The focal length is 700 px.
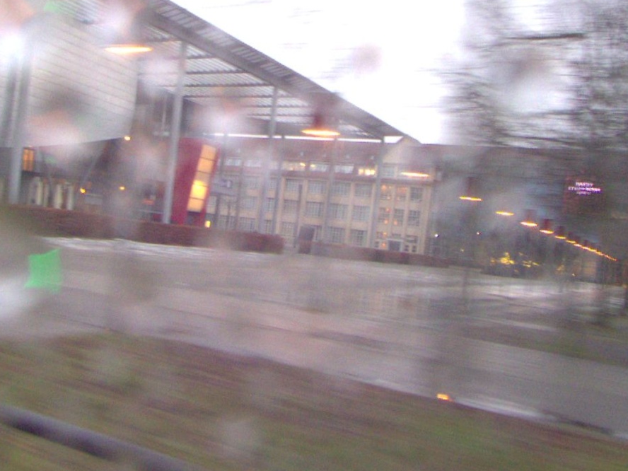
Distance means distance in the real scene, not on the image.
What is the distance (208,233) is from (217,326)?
34660mm

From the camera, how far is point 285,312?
1225cm

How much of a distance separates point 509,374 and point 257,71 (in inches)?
198

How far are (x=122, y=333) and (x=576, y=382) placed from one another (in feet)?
18.1

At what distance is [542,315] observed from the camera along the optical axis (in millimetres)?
20485

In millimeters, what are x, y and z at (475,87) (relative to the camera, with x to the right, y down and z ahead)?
(1157, -1035, 5232)

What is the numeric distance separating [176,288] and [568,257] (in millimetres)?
7308

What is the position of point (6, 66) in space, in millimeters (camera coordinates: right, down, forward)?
(-19045, -10117, 41561)

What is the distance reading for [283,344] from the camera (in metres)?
8.96

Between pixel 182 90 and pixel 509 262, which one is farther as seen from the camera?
pixel 182 90

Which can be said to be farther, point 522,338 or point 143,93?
point 522,338

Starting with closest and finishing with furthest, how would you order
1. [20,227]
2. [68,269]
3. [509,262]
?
[68,269] < [509,262] < [20,227]

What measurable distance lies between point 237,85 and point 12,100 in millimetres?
41101

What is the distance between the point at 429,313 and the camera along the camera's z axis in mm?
15776

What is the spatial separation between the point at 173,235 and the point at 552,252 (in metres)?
21.3

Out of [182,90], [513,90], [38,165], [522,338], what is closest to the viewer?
[513,90]

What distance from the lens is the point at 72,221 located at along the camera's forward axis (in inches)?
1308

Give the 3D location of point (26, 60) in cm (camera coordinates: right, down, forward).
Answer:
(-1802, -1059, 4218)

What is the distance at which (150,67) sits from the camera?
25.5 feet

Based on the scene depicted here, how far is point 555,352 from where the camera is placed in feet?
36.8

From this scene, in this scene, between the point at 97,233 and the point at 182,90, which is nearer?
the point at 97,233

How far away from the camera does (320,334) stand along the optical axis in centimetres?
1022

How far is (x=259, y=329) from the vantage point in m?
10.0
